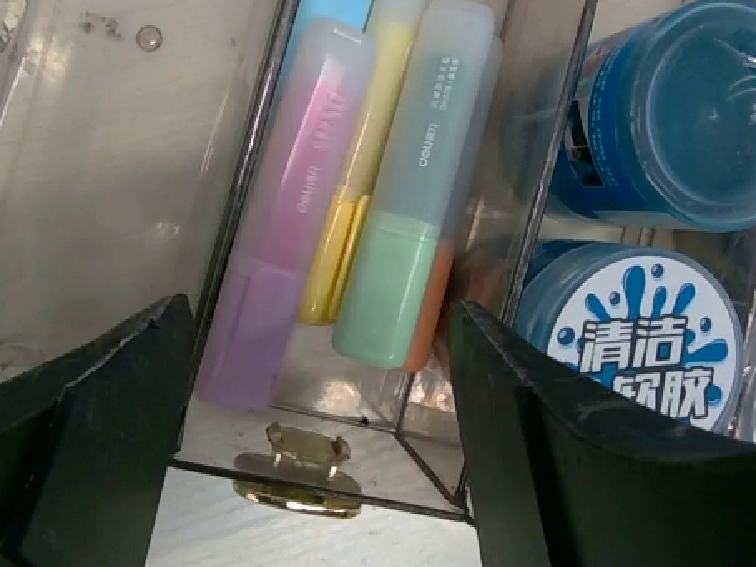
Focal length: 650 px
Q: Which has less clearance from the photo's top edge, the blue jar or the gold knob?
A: the blue jar
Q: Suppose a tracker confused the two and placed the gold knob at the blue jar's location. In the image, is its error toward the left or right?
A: right
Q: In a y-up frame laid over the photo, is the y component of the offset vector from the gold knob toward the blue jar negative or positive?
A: positive
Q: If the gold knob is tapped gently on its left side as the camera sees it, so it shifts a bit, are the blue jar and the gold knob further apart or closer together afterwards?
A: closer together
